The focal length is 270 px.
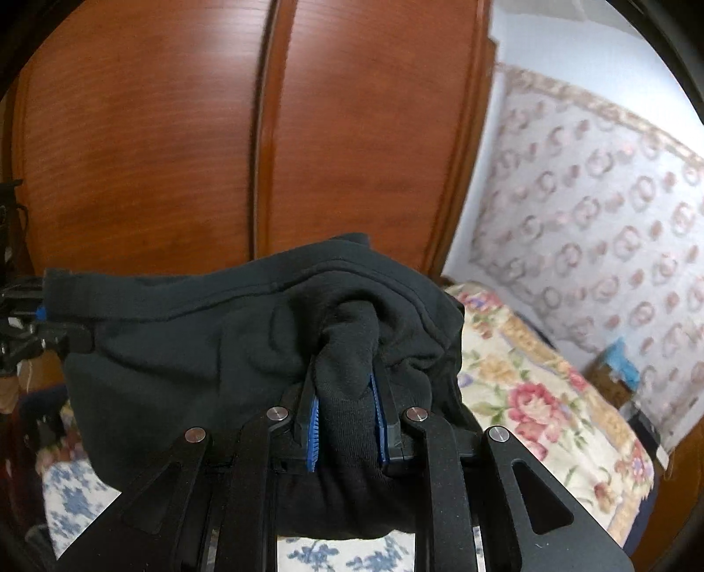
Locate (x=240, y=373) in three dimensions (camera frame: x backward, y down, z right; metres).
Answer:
(-0.145, 0.048, -0.062)

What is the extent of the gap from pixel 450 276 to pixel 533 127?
4.556ft

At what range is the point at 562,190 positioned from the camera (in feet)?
3.893

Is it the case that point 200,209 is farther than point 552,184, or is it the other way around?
point 552,184

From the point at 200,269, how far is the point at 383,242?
0.587 meters

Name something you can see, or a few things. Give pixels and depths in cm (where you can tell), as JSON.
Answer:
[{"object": "garment", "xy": [220, 352]}, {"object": "floral cover", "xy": [549, 397], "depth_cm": 71.3}, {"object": "wooden wardrobe", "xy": [177, 133], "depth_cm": 43.9}]

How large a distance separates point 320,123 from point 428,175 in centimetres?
44.5

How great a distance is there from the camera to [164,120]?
40.3cm

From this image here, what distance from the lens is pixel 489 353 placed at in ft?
2.872

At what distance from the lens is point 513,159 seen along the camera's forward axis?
55.94 inches

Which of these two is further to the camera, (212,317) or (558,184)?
(558,184)

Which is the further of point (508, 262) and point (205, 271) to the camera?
point (508, 262)

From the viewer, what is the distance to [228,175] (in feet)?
1.869

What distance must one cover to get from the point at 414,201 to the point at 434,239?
0.229m

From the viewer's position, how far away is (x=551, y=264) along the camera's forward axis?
1376mm

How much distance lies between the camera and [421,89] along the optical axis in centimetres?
62.3

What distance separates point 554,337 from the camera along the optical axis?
1.412 m

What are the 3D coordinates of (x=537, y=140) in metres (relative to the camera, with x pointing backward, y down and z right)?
(-1.219, -0.986, 1.235)
